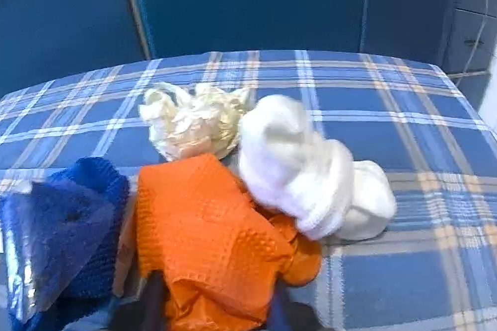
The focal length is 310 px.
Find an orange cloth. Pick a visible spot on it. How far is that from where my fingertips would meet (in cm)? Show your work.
Where the fingertips would meet: at (218, 285), depth ≈ 12.9 cm
Orange cloth: at (220, 252), depth ≈ 10.8 cm
Forward = object depth - fingertip depth = 10.8 - 12.9 = -2.1 cm
Right of the fingertips ≈ 0.1 cm
Down from the fingertips ≈ -1.8 cm
Total distance = sqrt(forward^2 + right^2 + down^2) = sqrt((-2.1)^2 + 0.1^2 + (-1.8)^2) = 2.8 cm
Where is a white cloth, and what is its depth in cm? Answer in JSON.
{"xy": [294, 171], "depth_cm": 11.3}
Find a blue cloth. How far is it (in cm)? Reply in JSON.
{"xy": [460, 277], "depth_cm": 11.0}
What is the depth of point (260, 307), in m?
0.105
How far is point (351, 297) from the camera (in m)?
0.119
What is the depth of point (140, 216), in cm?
13.1
